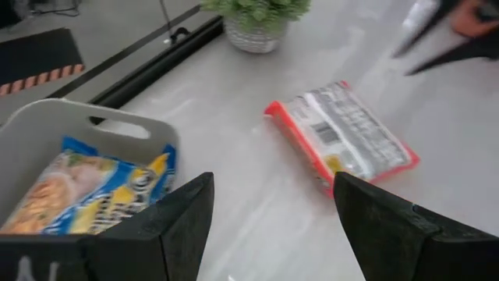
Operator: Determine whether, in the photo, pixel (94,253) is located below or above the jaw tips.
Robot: below
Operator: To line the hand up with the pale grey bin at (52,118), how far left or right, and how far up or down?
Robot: 176 millimetres to the left, 4 millimetres up
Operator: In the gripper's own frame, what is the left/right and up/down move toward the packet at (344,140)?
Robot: 86 millimetres to the right, 33 millimetres down
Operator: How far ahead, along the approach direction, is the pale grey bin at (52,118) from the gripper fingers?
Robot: 105 millimetres
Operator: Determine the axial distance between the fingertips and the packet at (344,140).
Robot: 152 millimetres
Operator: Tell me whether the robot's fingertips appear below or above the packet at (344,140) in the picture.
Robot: below
